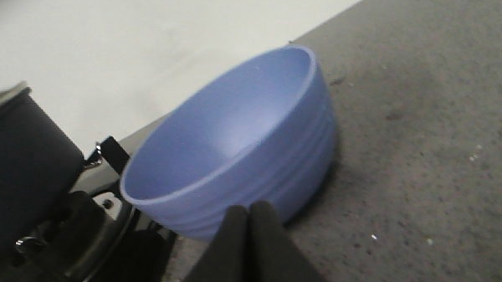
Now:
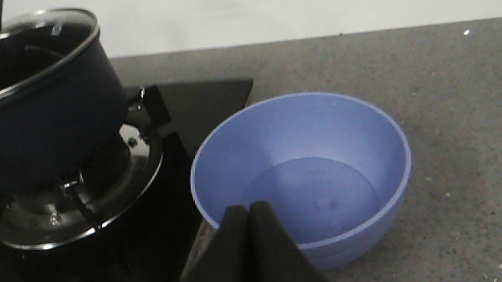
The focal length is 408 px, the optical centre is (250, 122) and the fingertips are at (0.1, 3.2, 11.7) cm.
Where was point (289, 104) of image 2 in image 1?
[220, 88]
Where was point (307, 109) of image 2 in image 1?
[238, 86]
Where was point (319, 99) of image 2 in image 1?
[244, 70]
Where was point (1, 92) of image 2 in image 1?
out of view
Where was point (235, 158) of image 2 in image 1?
[182, 159]
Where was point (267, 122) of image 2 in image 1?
[206, 115]
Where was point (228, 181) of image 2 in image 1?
[185, 184]
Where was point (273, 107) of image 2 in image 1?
[205, 98]
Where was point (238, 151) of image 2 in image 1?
[186, 153]
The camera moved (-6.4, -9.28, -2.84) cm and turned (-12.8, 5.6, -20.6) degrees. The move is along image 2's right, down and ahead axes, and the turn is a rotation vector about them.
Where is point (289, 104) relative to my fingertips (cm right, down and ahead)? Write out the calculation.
Same point in image 1: (220, 88)
Lens distortion: small
With the camera's turn undone = (220, 88) rotated by (12.8, -5.6, 20.6) degrees = (209, -23)
Shift in y = -23 - 104 = -127 px
Pixels from centre = -23 - 122 = -145 px
Depth = (focal length · move down - pixels from centre · move ahead) / shift = (408 · (-9.28) - (-145) · (-2.84)) / (-127) = (-3786.24 - 411.8) / (-127) = -4198.04 / (-127) = 33.1 cm
Right of the camera = (x - centre x) · depth / focal length = (289 - 250) · 33.1 / 408 = 3.2 cm
Down from the camera = (y - centre y) · depth / focal length = (104 - 122) · 33.1 / 408 = -1.5 cm
Offset = (right, down, depth) - fingertips = (3.2, -1.5, 33.1) - (0.1, 3.2, 11.7) = (3.1, -4.7, 21.4) cm
Between the fingers? no
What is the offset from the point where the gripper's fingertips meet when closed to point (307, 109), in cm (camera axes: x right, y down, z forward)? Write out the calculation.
Same point in image 1: (238, 86)
Lens distortion: small
With the camera's turn undone = (238, 86) rotated by (12.8, -5.6, 20.6) degrees = (228, -17)
Shift in y = -17 - 109 = -126 px
Pixels from centre = -17 - 122 = -139 px
Depth = (focal length · move down - pixels from centre · move ahead) / shift = (408 · (-9.28) - (-139) · (-2.84)) / (-126) = (-3786.24 - 394.76) / (-126) = -4181 / (-126) = 33.2 cm
Right of the camera = (x - centre x) · depth / focal length = (307 - 250) · 33.2 / 408 = 4.6 cm
Down from the camera = (y - centre y) · depth / focal length = (109 - 122) · 33.2 / 408 = -1.1 cm
Offset = (right, down, depth) - fingertips = (4.6, -1.1, 33.2) - (0.1, 3.2, 11.7) = (4.5, -4.3, 21.5) cm
Between the fingers? no
